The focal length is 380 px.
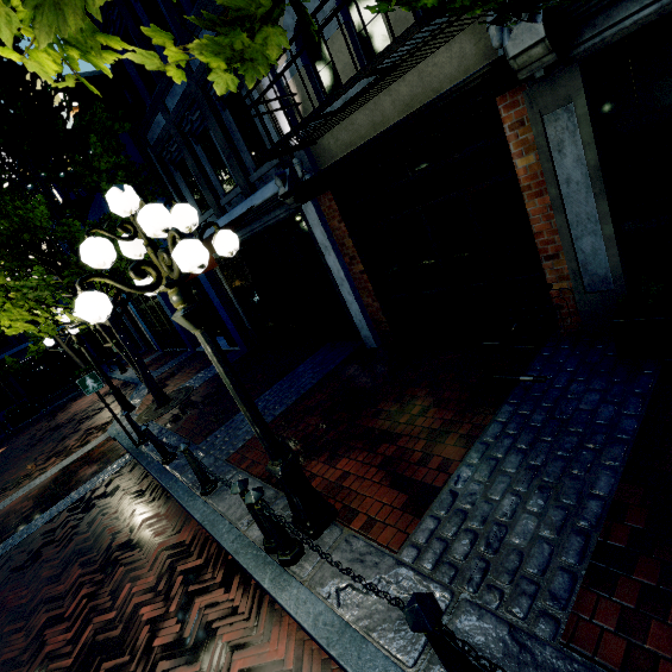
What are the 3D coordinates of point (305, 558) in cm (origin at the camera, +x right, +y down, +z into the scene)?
(-31, 219, 368)

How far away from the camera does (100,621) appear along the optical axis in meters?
4.25

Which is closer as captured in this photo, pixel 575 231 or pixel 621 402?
pixel 621 402

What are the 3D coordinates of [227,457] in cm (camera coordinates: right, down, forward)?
(-182, 203, 621)

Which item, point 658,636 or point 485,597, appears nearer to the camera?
point 658,636

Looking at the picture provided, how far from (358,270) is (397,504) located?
14.6 ft

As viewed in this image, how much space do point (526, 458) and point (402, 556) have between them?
149 centimetres

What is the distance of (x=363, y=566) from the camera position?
333 cm

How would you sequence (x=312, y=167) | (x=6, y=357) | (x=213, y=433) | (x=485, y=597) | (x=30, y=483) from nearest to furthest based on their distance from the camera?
1. (x=485, y=597)
2. (x=312, y=167)
3. (x=213, y=433)
4. (x=30, y=483)
5. (x=6, y=357)

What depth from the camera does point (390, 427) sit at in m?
5.08

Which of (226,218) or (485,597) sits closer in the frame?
(485,597)

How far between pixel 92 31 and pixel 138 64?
1039 cm

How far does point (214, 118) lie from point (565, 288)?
7.20m

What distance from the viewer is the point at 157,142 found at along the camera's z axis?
970 cm

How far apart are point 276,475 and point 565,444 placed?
2.74 metres

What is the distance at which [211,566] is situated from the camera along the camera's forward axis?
431 cm

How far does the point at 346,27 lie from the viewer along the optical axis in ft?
17.6

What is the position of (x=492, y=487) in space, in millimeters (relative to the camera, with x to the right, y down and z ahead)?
(1432, 1392, 3539)

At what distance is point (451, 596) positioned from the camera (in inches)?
111

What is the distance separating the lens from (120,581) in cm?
475

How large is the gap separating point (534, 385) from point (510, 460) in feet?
4.07

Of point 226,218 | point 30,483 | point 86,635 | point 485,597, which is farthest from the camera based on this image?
point 30,483

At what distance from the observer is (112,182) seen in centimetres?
867
